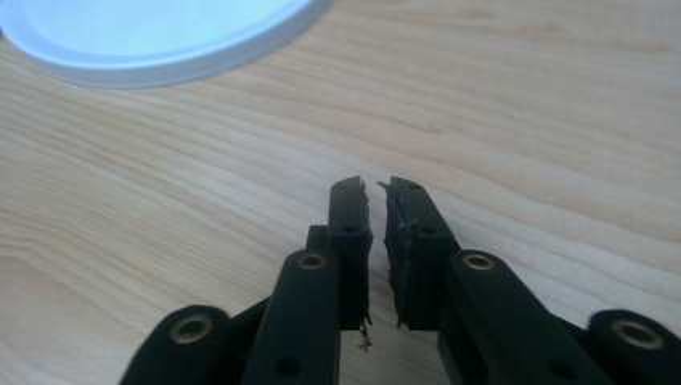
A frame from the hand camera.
What's the distance to the point at x=134, y=249 from the camera position? (in cm) No need to be exact.
Around 13 centimeters.
How far away does the point at x=42, y=161 sit from the point where this was shot? (in cm) No need to be exact.
Around 15 centimeters.
Please report the distance between the lens and the point at x=174, y=45. (in cm) No need to be exact.
Around 18 centimeters.
